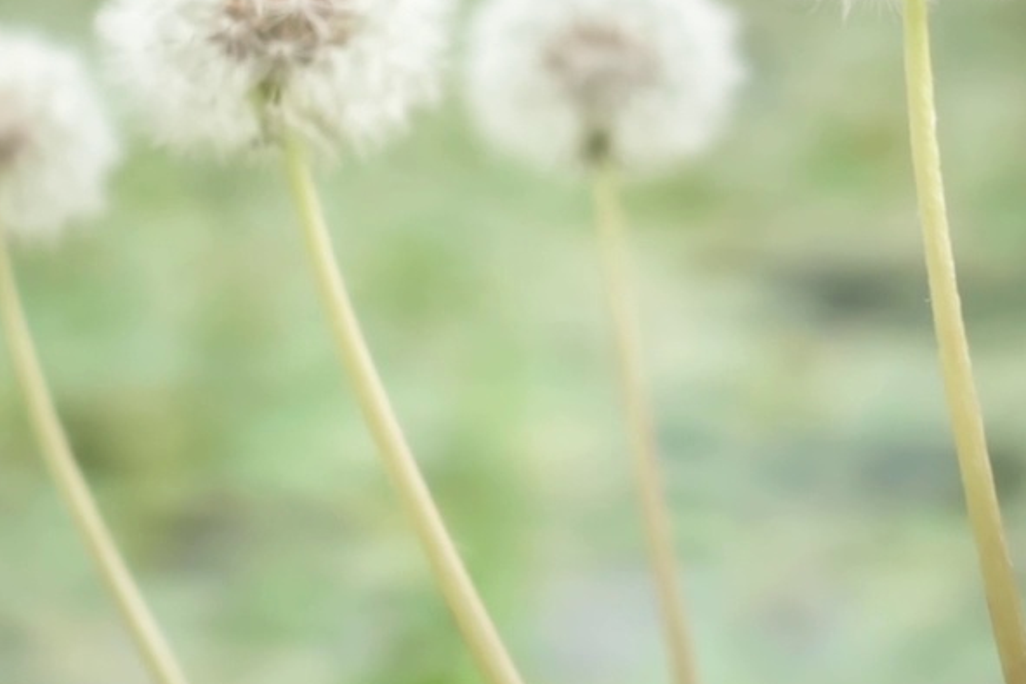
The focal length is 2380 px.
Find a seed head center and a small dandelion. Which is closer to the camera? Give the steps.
Seed head center: at (283, 19), depth ≈ 29.2 cm
Small dandelion: at (613, 118), depth ≈ 35.4 cm
Comparison: 29.2 < 35.4
Closer to the camera: seed head center
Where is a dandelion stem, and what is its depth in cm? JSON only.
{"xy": [644, 450], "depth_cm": 33.7}
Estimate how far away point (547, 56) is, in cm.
35.8
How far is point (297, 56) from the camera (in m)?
0.291
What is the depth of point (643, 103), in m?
0.354
